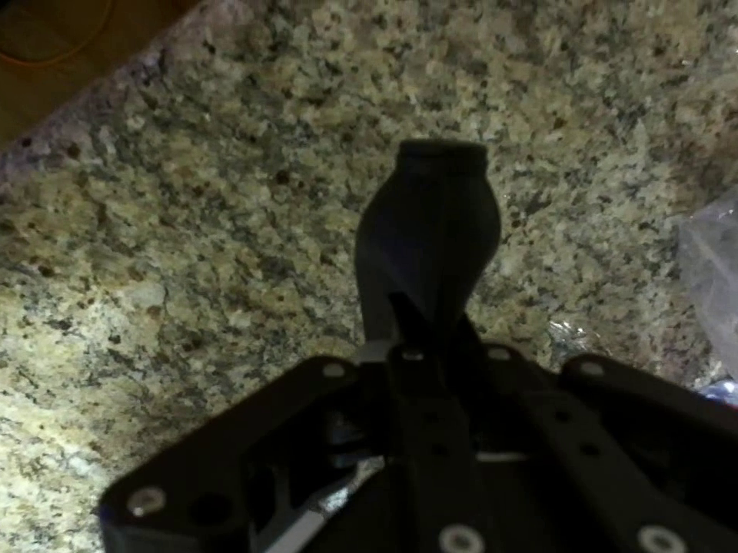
[request] Using depth, how far is the turkey baster @ [429, 230] from point [280, 328] in mm? Digits only.
[reply] 159
[request] Give the depth of the turkey baster @ [429, 230] relative to the camera. [mm] Digits only.
[reply] 138
[request] Out of point [590, 428] and point [415, 268], which one is the farther away?
[reply] point [415, 268]
[request] Give me the depth of point [22, 115]. [mm] Digits only.
[reply] 1017
[request] Report the depth value at point [71, 62]. [mm] Digits only.
[reply] 1005
[request] Compared to point [261, 405], how much farther from the lens is point [280, 328] in mm? Digits only.
[reply] 174
